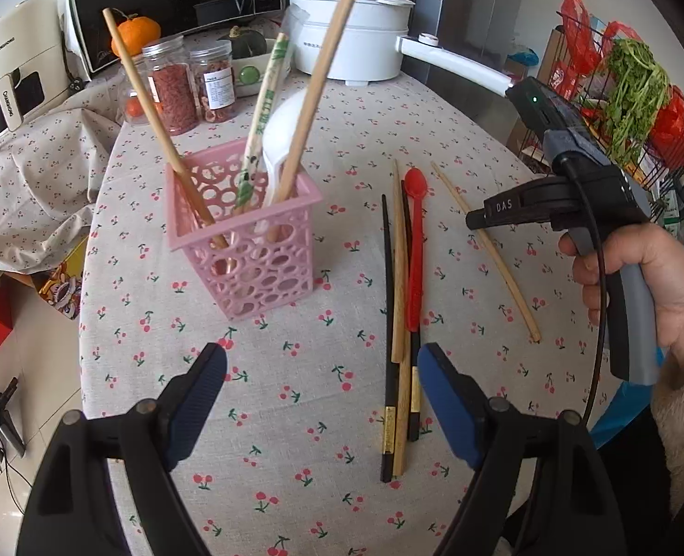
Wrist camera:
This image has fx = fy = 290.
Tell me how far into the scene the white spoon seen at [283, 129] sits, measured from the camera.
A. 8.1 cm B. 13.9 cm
B.
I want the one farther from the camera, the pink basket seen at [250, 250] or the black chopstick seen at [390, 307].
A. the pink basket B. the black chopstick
B.
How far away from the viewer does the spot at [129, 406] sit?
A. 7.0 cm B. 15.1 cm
B.
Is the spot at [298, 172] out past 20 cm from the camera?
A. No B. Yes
A.
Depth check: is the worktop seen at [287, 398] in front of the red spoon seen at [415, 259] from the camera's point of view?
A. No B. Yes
B.
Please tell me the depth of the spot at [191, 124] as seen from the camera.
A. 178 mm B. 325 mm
B.
